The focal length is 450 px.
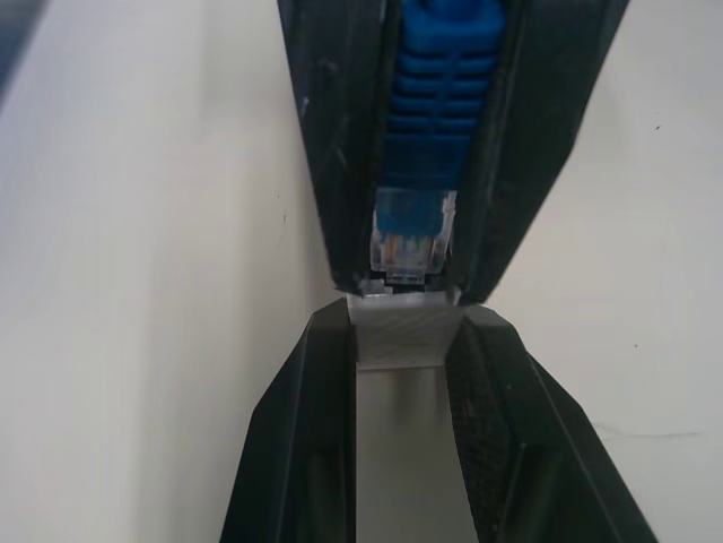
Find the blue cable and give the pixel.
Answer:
[438,108]

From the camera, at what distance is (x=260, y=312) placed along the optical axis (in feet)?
0.351

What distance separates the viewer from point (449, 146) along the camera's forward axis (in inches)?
2.28

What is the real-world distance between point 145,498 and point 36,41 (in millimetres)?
154

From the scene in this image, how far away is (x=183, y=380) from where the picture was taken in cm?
10.3

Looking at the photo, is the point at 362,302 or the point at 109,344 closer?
the point at 362,302

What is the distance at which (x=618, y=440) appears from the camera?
9.0 centimetres

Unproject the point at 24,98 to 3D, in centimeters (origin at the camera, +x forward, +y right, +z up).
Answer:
(14.2, -10.9, 5.7)

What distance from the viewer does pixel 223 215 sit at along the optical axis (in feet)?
0.389

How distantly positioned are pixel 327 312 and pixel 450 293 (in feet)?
0.081

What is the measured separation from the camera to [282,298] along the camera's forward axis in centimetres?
10.8

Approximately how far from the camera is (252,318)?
0.350 ft

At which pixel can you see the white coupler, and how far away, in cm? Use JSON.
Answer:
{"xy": [398, 335], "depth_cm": 8.3}

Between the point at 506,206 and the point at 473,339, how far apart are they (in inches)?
1.05

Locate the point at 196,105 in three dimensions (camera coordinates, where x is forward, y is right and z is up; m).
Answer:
(0.133, -0.050, 0.050)

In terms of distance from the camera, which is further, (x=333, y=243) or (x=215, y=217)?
(x=215, y=217)

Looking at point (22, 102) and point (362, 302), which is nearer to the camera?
point (362, 302)

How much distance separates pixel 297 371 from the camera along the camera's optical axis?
0.229 feet
